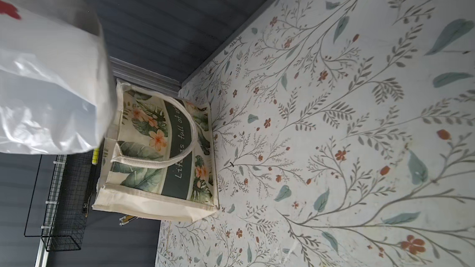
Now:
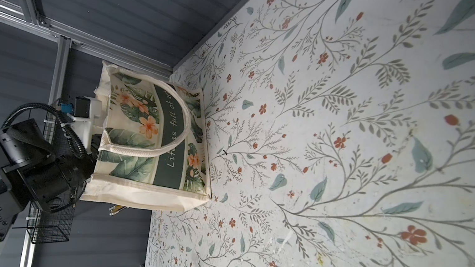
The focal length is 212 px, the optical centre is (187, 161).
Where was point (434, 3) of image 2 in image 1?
[423, 27]
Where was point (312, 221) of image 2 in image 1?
[316, 231]
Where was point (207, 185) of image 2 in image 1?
[214, 196]
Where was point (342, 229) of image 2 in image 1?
[345, 239]
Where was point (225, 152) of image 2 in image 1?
[232, 164]
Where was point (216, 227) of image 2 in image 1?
[224, 238]
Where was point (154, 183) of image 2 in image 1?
[163, 193]
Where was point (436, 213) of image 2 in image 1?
[433, 223]
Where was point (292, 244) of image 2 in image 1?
[297, 254]
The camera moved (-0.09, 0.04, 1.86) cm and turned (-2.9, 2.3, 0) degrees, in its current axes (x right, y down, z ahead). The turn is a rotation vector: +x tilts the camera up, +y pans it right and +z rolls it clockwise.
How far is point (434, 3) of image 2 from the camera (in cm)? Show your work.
Match in image 1: (423, 27)
Lens distortion: small, but non-square pixels can throw off triangulation
Estimated depth ~ 19.6 cm
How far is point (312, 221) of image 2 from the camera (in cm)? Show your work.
Match in image 1: (316, 231)
Lens distortion: small
Corrected for the turn = (316, 231) rotated by (2.9, -2.3, 0) degrees = (303, 218)
Parallax in x = 303 - 312 = -9 px, too small to triangulate
Estimated depth ~ 26.8 cm
